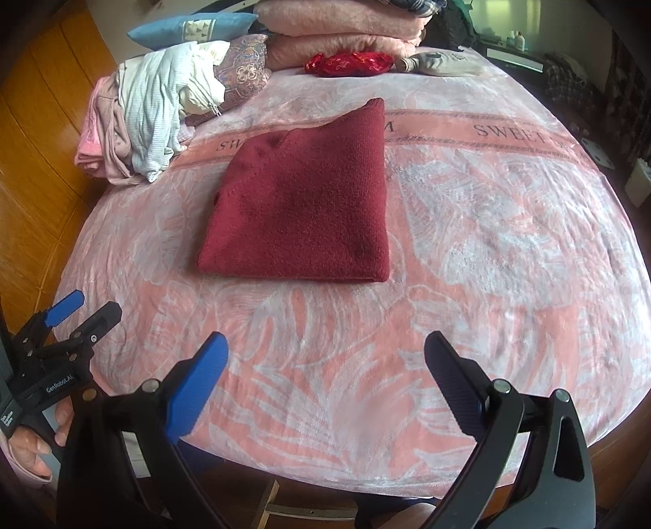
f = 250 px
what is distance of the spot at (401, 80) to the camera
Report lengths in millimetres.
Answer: Its depth is about 535 millimetres.
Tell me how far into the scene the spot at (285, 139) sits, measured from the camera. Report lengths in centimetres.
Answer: Its depth is about 35.5 centimetres.
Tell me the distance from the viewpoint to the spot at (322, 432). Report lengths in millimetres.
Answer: Around 214 millimetres.
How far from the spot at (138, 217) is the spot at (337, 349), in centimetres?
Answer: That's roughly 58.2 centimetres.
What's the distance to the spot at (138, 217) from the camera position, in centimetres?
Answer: Close to 49.1 centimetres.
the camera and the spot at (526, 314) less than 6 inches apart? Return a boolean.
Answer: false
